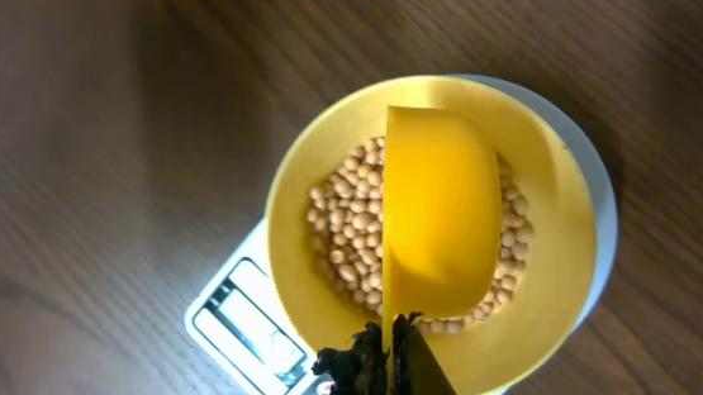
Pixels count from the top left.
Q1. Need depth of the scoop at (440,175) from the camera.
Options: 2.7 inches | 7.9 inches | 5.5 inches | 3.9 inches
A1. 3.9 inches

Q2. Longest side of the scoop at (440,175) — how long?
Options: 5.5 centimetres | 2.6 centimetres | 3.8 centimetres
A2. 5.5 centimetres

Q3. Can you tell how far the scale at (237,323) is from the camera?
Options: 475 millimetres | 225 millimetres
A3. 225 millimetres

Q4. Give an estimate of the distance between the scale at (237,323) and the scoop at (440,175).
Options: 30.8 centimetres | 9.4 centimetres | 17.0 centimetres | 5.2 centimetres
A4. 17.0 centimetres

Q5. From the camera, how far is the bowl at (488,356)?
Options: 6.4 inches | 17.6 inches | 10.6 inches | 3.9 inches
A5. 6.4 inches

